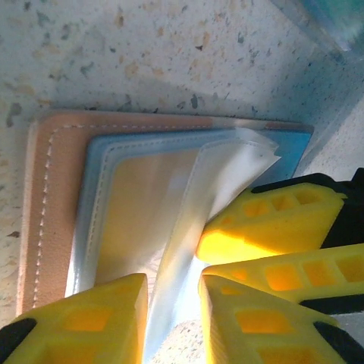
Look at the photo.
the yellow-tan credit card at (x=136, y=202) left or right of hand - Left
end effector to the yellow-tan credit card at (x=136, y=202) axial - 7 mm
